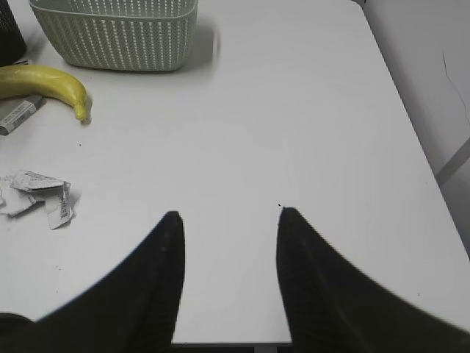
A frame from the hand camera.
Seen through the front of a slide of this image, which side holds the banana, right or left?
Options: left | right
left

On which side of the banana, left or right as the camera sees it, should a brace go so it doesn't tip when the gripper pulls it sideways?
Options: right | left
right

